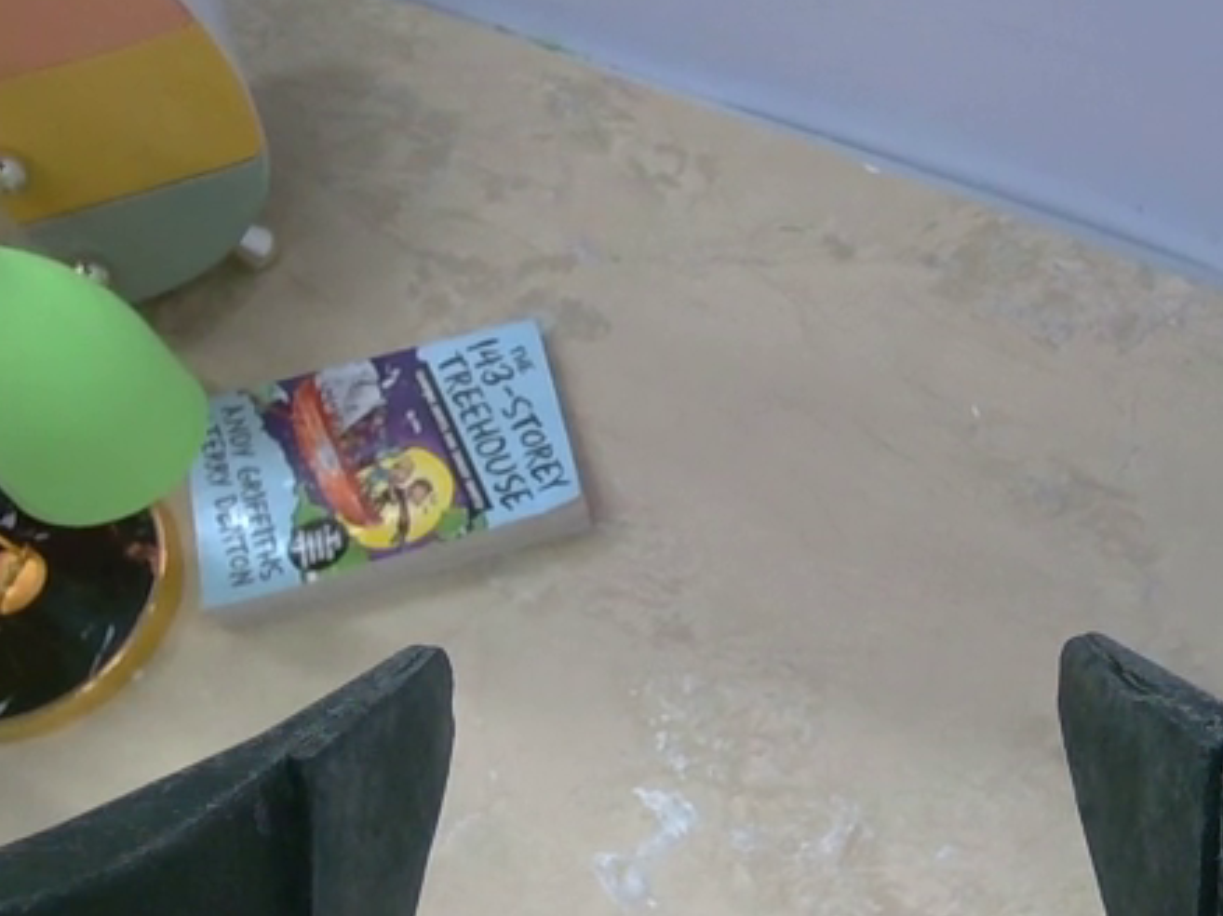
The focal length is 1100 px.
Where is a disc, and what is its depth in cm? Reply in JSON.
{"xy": [9, 674], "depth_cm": 53.4}
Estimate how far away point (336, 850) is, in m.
0.109
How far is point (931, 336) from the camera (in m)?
0.649
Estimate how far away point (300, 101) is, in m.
0.720
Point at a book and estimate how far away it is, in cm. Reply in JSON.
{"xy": [425, 456], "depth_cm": 58.6}
